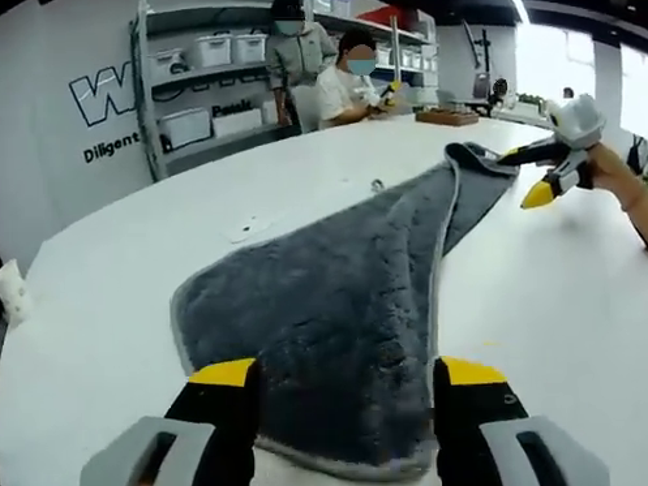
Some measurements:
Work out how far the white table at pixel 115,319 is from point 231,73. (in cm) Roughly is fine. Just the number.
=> 281
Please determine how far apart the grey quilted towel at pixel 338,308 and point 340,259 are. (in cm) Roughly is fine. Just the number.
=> 7
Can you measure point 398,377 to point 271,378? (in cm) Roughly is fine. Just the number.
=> 8
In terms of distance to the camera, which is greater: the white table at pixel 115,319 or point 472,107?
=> point 472,107
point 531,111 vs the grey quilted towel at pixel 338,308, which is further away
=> point 531,111
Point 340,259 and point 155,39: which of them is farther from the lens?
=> point 155,39
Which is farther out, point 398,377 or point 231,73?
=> point 231,73
